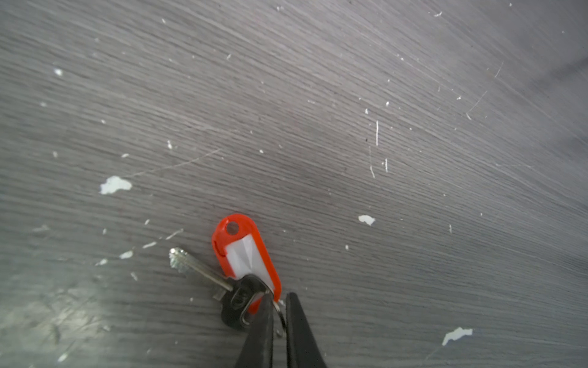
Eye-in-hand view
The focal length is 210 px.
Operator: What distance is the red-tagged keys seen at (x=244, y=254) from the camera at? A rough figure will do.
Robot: 10 cm
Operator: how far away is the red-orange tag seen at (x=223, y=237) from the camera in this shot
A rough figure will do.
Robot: 10 cm
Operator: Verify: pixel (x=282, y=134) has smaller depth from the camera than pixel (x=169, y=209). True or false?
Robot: false
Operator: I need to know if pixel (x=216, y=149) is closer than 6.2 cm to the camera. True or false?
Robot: false
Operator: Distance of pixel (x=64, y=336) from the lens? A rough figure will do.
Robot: 8 cm
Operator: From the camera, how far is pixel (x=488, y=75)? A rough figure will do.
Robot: 20 cm
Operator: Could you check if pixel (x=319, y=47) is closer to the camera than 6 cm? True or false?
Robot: false
